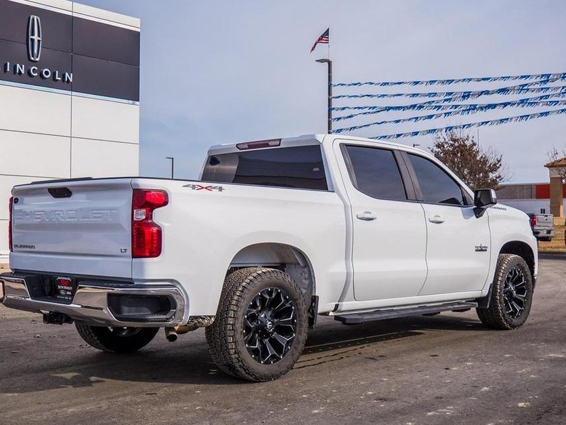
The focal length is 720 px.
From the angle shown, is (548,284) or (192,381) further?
(548,284)

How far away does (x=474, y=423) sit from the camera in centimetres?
450

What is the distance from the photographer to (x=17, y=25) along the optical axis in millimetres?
19316

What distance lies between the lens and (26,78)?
19.6m

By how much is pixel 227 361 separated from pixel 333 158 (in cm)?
211

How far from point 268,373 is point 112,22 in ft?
59.6

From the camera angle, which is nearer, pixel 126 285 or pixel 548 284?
pixel 126 285

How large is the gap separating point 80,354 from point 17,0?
603 inches

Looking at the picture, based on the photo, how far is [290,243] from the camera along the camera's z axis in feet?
18.8

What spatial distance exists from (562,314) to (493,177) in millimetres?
34706

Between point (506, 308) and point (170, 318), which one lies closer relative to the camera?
point (170, 318)

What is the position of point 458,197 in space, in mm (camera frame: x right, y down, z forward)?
(1861, -158, 7657)

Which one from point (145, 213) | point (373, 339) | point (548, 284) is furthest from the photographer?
point (548, 284)

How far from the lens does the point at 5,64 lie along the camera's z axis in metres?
19.2

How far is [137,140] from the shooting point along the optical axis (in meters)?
22.5

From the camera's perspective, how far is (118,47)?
851 inches

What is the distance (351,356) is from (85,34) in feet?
55.4

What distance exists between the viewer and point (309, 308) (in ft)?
20.1

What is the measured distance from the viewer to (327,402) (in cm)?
497

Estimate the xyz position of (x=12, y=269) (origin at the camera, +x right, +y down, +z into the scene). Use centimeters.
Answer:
(-223, 47, 591)

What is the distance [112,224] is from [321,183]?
2089 mm

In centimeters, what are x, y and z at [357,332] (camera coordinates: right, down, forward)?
(83, 133, 802)

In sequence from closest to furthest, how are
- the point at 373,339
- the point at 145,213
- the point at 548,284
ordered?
the point at 145,213
the point at 373,339
the point at 548,284
